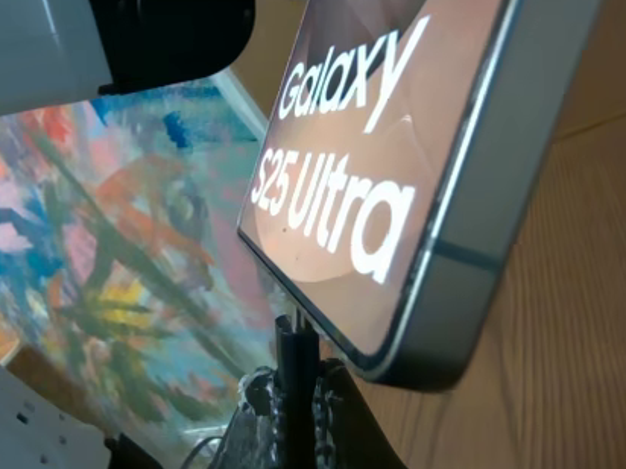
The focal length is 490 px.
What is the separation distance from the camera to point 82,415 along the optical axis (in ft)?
5.167

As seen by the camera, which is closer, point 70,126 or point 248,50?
point 248,50

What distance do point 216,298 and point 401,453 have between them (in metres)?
0.705

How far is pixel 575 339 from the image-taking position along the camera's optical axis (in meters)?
0.401

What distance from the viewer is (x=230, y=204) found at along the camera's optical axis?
2.917 ft

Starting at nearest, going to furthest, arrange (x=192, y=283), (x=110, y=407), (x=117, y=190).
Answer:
(x=117, y=190), (x=192, y=283), (x=110, y=407)

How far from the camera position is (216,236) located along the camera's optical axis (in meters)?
0.947

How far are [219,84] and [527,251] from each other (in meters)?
0.497

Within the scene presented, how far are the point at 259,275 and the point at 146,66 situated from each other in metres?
0.794

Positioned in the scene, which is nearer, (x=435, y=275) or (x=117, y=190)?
(x=435, y=275)

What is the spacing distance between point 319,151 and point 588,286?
17.15 inches

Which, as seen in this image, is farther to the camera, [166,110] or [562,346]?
[166,110]

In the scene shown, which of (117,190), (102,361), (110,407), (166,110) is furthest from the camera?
(110,407)

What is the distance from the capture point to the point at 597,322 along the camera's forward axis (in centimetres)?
40.2

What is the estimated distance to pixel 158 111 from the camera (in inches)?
32.10

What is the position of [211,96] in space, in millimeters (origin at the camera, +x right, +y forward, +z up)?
(-161, 771, 220)

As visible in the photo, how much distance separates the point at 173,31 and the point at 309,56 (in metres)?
0.119

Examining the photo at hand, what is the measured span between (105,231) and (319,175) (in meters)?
1.061

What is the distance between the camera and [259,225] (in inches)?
3.70

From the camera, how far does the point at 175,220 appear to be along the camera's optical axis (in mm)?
955

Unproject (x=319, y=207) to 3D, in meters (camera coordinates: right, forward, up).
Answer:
(0.001, 0.066, 0.004)

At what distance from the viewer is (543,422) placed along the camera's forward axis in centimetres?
36.3

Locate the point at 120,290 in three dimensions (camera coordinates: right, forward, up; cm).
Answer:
(-45.4, 114.1, -13.2)
